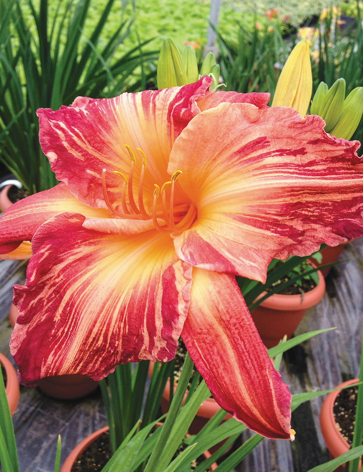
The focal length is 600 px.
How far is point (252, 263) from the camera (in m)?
0.218
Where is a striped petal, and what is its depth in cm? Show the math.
Location: (97, 301)
Edge pixels: (13, 332), (190, 267)
Size in the image = √((190 − 13)² + (332 − 267)²) = 189 px
Real size ≈ 7.1 cm
Distance = focal length × real size / size in the image = 600 × 7.1 / 189 = 22.5 cm
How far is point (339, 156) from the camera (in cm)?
21.6
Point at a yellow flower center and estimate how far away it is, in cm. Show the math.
Location: (138, 210)
Edge pixels: (102, 171), (191, 224)
Size in the image = √((191 − 102)² + (224 − 171)²) = 104 px
Real size ≈ 4.1 cm
Distance = focal length × real size / size in the image = 600 × 4.1 / 104 = 23.7 cm
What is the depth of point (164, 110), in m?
0.236
